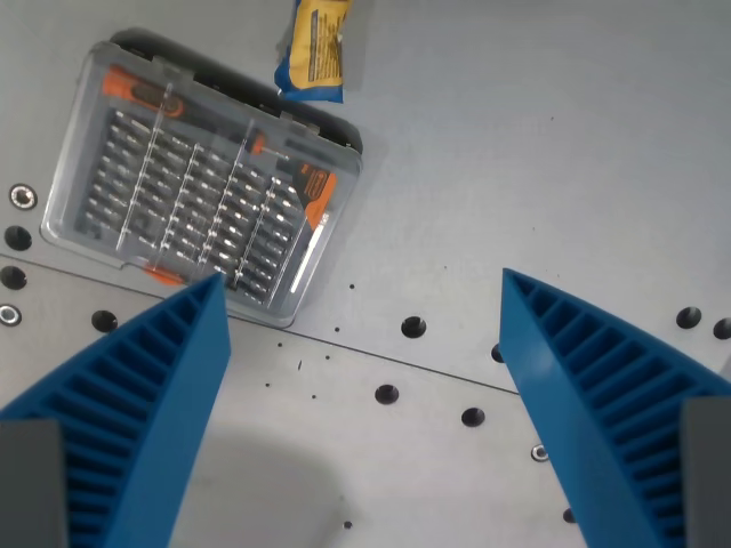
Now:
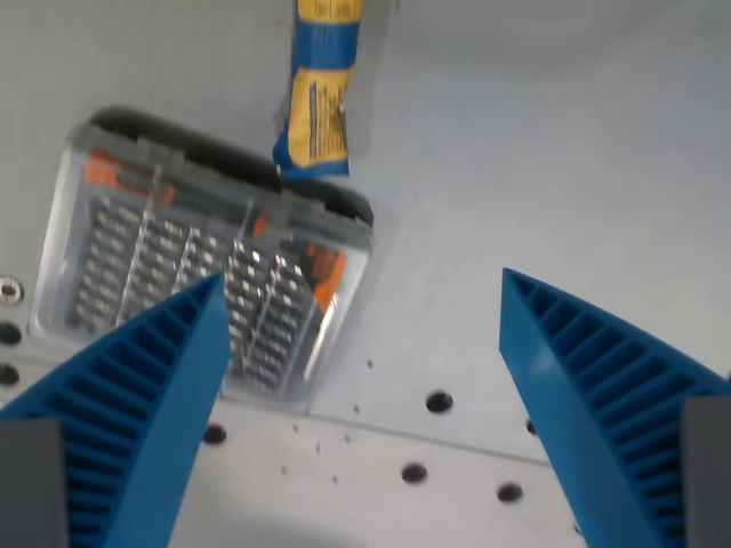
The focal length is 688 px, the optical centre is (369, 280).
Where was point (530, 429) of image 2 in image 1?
[496, 358]
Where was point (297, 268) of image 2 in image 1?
[291, 188]
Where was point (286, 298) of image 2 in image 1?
[278, 215]
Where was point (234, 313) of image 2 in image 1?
[231, 228]
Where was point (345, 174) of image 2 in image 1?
[339, 102]
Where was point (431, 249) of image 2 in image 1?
[413, 180]
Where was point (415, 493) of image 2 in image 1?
[387, 415]
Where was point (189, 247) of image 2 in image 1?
[192, 163]
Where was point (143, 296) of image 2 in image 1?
[148, 205]
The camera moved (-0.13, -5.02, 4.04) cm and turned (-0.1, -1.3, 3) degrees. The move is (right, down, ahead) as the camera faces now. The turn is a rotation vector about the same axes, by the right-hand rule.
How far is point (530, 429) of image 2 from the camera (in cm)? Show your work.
In image 1: (496, 358)
Lens distortion: small
Without the rotation = (496, 358) rotated by (0.1, 1.3, -3) degrees = (516, 350)
Disparity in y = 350 − 429 = -79 px
Pixels from centre = 350 − 280 = 70 px
Depth = (focal length × move down − pixels from centre × move ahead) ÷ disparity = (688 × (-5.02) − 70 × 4.04) ÷ (-79) = (-3453.76 − 282.8) ÷ (-79) = -3736.56 ÷ (-79) = 47.3 cm
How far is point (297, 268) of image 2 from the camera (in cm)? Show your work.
In image 1: (291, 188)
Lens distortion: small
Without the rotation = (291, 188) rotated by (0.1, 1.3, -3) degrees = (302, 191)
Disparity in y = 191 − 268 = -77 px
Pixels from centre = 191 − 280 = -89 px
Depth = (focal length × move down − pixels from centre × move ahead) ÷ disparity = (688 × (-5.02) − (-89) × 4.04) ÷ (-77) = (-3453.76 − (-359.56)) ÷ (-77) = -3094.2 ÷ (-77) = 40.2 cm
